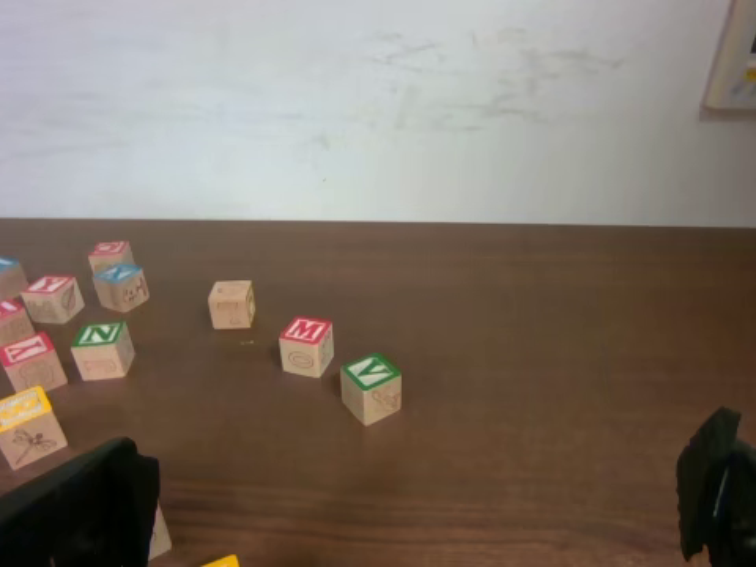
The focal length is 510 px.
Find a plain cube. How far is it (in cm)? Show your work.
Location: (230, 298)
Endpoints: (231, 281), (231, 328)
Size in the image = 328 − 281 = 47 px
True size ≈ 3.9 cm
Distance = focal length × true size / size in the image = 510 × 3.9 / 47 = 42.3 cm
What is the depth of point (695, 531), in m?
0.09
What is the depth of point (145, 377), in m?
0.37
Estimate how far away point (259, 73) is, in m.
0.54
